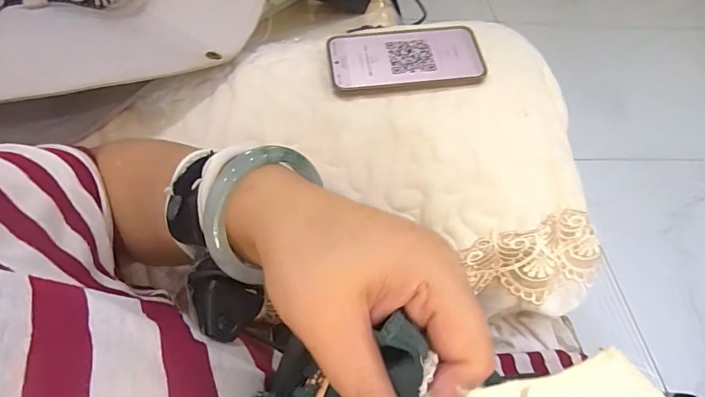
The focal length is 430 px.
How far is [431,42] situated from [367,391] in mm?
362

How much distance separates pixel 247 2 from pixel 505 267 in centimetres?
39.3

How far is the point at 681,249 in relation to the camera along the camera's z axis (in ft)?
3.956

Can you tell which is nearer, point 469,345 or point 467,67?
point 469,345

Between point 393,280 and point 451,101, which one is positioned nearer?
point 393,280

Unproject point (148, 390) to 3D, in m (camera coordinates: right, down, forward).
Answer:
(-0.090, 0.084, 0.190)

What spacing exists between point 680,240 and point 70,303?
4.819 ft

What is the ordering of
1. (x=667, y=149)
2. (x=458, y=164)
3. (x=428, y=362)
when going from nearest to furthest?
(x=428, y=362), (x=458, y=164), (x=667, y=149)

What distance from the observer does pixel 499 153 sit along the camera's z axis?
41.5 cm

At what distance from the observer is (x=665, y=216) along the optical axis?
1.244m

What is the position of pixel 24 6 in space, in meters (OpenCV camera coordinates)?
(-0.284, -0.166, 0.373)

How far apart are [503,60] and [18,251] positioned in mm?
427

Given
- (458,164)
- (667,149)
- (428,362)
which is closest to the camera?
(428,362)

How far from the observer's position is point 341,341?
166mm

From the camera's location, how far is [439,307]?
0.551 ft

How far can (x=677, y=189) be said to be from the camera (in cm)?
129.6

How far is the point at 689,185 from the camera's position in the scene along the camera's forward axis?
131.8 centimetres

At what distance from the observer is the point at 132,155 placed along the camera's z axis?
29.6 centimetres

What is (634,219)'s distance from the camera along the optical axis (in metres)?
1.238

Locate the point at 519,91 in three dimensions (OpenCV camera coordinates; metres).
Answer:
(0.165, -0.106, 0.428)

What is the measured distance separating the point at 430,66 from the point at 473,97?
0.052 m

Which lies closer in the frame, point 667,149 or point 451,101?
point 451,101

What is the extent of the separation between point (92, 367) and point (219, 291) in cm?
6.7
